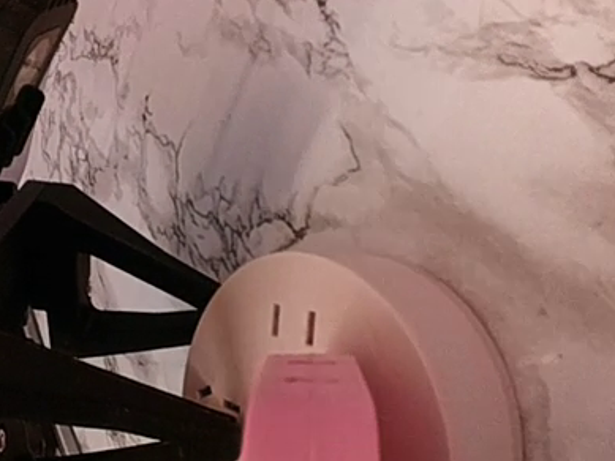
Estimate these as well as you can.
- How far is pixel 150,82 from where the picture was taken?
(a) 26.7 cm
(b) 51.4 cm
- a
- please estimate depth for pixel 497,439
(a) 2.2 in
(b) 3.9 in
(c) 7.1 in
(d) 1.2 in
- b
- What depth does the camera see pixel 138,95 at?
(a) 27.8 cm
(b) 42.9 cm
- a
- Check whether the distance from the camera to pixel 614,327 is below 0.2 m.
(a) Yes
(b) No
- a
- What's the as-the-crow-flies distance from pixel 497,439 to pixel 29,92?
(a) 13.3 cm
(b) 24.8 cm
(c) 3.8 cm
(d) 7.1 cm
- a
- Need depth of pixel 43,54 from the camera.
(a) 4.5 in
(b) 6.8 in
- a
